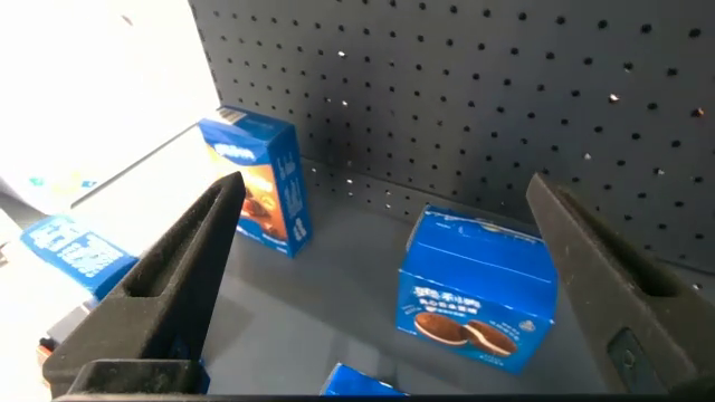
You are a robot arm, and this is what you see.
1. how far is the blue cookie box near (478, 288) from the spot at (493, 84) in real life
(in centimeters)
About 16.5 centimeters.
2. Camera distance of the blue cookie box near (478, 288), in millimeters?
About 266 millimeters.
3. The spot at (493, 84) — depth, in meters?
About 0.300 meters.
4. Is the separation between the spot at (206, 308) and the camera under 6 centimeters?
No.
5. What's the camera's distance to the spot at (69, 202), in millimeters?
About 1813 millimeters.
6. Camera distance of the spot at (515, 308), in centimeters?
About 25.5 centimeters.
